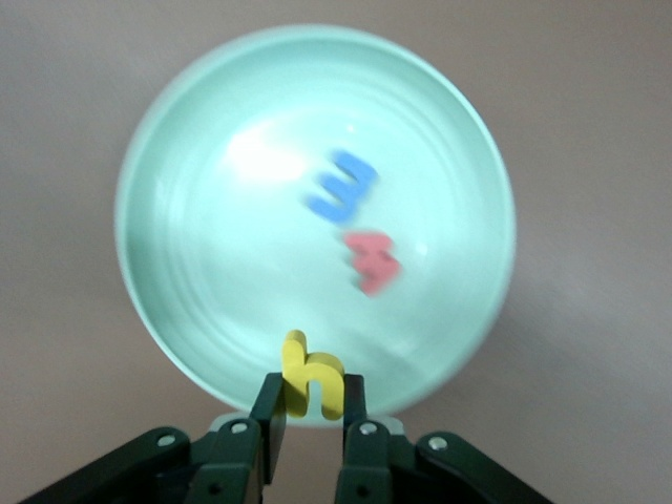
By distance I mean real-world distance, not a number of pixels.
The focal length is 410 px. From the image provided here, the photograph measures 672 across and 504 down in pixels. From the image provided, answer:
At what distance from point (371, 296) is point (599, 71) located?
177 millimetres

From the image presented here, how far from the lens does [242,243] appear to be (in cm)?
22.5

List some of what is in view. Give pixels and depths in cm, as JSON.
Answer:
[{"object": "small yellow lowercase letter", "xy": [308, 377], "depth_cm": 14.8}, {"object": "blue lowercase letter", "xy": [344, 189], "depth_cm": 21.8}]

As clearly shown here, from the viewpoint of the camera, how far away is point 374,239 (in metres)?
0.224

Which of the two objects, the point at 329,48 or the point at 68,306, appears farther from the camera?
the point at 68,306

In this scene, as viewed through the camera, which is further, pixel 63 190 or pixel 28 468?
pixel 28 468

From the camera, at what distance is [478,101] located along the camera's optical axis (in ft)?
0.732

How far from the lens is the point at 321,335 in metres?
0.232

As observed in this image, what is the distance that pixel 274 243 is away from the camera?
22.6cm

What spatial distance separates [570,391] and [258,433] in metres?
0.214

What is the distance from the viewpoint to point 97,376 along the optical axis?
24.0 centimetres

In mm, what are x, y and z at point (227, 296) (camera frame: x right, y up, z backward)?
(-63, -23, -229)

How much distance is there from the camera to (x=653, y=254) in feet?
0.778

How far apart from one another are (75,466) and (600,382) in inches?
12.84

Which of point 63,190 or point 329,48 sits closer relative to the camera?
point 329,48

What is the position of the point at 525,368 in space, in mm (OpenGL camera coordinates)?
(113, -68, -245)

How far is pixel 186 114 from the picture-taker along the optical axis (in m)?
0.203

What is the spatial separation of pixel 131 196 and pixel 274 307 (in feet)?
0.306
